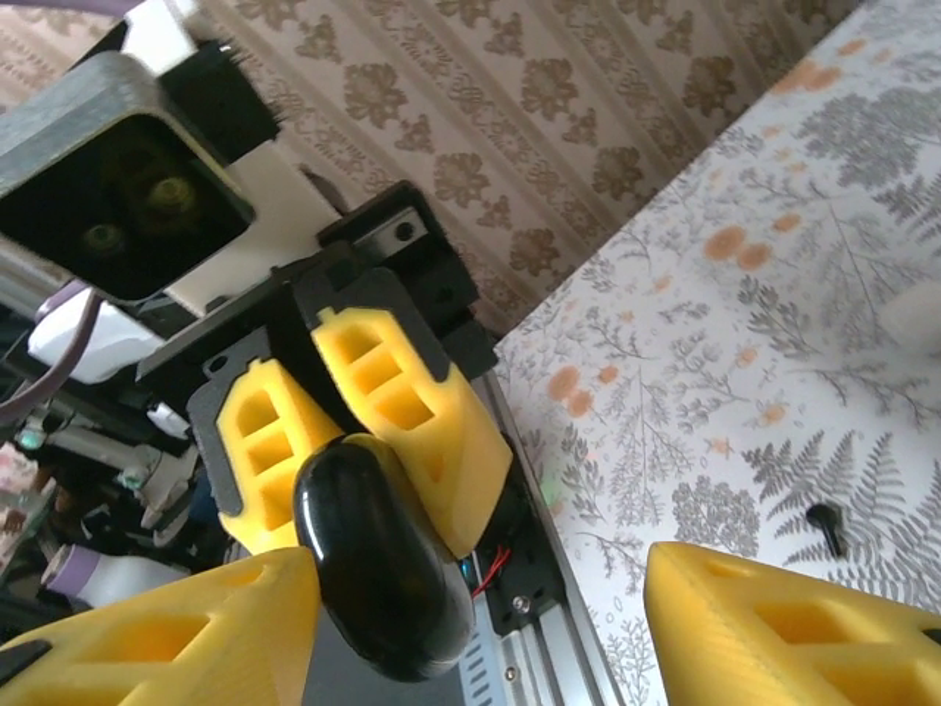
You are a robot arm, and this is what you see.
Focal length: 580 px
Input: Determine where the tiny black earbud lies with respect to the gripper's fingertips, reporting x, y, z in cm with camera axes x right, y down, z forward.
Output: (20.7, 6.2, 24.2)
